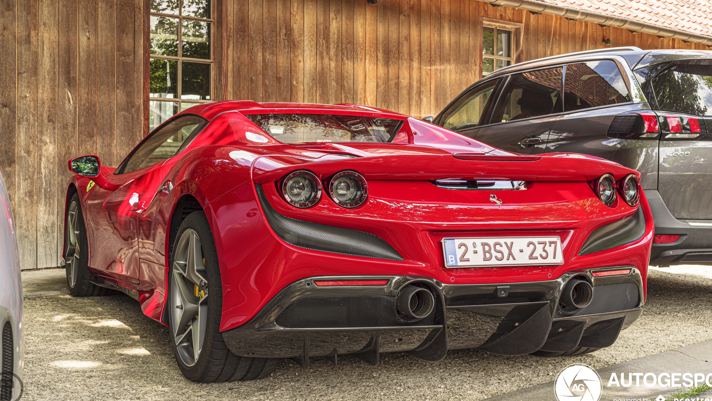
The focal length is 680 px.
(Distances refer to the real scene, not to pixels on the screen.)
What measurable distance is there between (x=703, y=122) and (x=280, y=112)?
2661 millimetres

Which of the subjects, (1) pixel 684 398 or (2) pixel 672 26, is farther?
(2) pixel 672 26

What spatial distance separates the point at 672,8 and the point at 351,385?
11652 mm

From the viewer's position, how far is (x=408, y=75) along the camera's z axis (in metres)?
8.81

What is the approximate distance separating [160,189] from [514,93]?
3.47 meters

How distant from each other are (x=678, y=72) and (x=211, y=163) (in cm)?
329

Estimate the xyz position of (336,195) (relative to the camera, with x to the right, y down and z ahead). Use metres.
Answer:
(-0.07, -0.02, 2.39)

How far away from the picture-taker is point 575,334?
9.26 feet

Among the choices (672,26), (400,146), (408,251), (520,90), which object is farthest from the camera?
(672,26)

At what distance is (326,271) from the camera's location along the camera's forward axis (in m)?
2.34

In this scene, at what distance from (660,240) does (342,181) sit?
2580 mm

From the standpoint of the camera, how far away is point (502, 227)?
2.54 metres

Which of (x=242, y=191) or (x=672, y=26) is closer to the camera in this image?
(x=242, y=191)

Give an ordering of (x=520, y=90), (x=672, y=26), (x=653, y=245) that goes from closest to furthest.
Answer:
1. (x=653, y=245)
2. (x=520, y=90)
3. (x=672, y=26)

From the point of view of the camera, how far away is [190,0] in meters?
7.23

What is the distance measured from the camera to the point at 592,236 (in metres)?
2.73

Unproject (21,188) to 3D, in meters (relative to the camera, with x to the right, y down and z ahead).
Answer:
(-3.03, -0.11, 6.14)

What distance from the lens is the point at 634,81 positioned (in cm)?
446

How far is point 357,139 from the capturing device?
11.0ft

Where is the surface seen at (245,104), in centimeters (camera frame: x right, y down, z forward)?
(-57, -50, 352)

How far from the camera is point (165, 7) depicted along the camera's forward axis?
708 centimetres

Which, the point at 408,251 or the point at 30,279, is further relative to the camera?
the point at 30,279

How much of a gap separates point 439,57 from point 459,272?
23.1 feet
